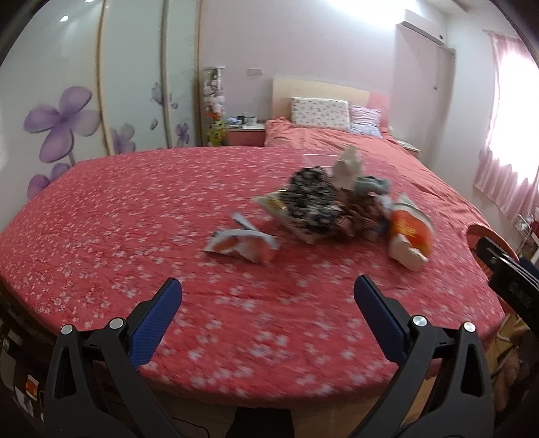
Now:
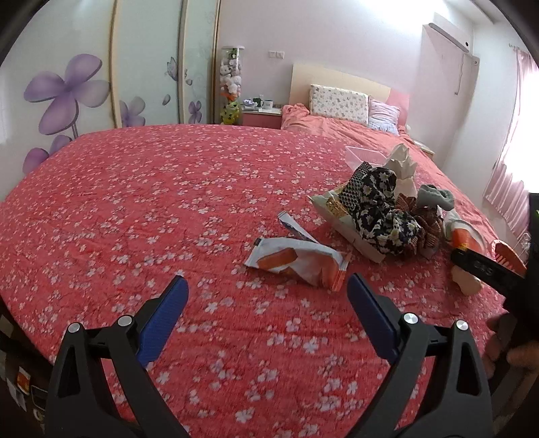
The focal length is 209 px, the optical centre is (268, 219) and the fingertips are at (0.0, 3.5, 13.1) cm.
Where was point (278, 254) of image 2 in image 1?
[225, 240]
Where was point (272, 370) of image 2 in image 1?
[217, 320]
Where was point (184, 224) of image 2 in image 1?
[165, 227]
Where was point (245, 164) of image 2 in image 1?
[215, 180]
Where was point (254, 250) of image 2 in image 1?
[211, 240]
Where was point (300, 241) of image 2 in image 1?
[241, 230]
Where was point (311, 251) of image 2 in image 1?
[248, 236]
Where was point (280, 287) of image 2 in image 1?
[229, 265]
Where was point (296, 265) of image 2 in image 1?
[238, 247]
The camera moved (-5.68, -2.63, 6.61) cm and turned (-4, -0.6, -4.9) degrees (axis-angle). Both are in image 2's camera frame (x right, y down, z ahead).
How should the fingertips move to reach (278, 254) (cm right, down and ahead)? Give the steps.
Same point in image 1: (225, 240)
Lens distortion: small
Corrected for the turn = (225, 240) rotated by (4, 0.6, 4.9) degrees = (226, 222)
Disparity in x = 226 − 278 = -52 px
Pixels from centre = 226 − 268 = -42 px
Depth = (focal length × move right − pixels from centre × move ahead) / disparity = (209 × (-5.68) − (-42) × 6.61) / (-52) = (-1187.12 − (-277.62)) / (-52) = -909.5 / (-52) = 17.5 cm
Right of the camera = (x − centre x) × depth / focal length = (278 − 268) × 17.5 / 209 = 0.8 cm
Down from the camera = (y − centre y) × depth / focal length = (254 − 219) × 17.5 / 209 = 2.9 cm
From the fingertips = (right, down, depth) − fingertips = (0.8, 2.9, 17.5) − (0.0, 3.5, 13.1) = (0.8, -0.6, 4.4) cm
Is that point where the fingertips would close? no
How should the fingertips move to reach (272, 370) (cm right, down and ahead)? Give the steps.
Same point in image 1: (217, 320)
Lens distortion: too large to triangulate
Estimated depth ≈ 11.9 cm
Right of the camera ≈ 0.3 cm
Down from the camera ≈ 10.6 cm
From the fingertips = (right, down, depth) − fingertips = (0.3, 10.6, 11.9) − (0.0, 3.5, 13.1) = (0.3, 7.1, -1.2) cm
Is that point where the fingertips would close? no
